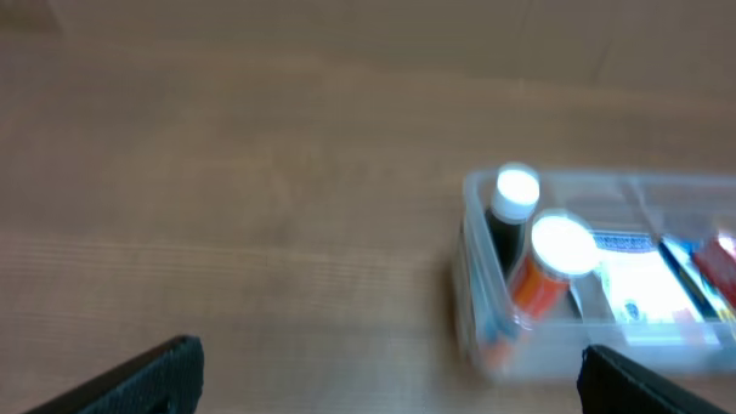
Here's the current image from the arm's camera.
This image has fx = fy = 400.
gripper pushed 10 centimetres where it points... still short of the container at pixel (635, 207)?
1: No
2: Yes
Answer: 2: Yes
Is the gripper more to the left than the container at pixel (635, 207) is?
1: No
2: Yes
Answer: 2: Yes
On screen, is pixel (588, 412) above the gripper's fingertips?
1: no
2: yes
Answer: 1: no
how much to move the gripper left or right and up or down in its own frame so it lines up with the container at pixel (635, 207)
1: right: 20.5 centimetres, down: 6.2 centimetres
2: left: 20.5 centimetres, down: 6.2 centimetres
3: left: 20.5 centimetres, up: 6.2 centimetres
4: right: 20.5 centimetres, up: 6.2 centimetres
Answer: 1: right: 20.5 centimetres, down: 6.2 centimetres
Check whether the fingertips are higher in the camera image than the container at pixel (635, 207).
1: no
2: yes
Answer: 1: no
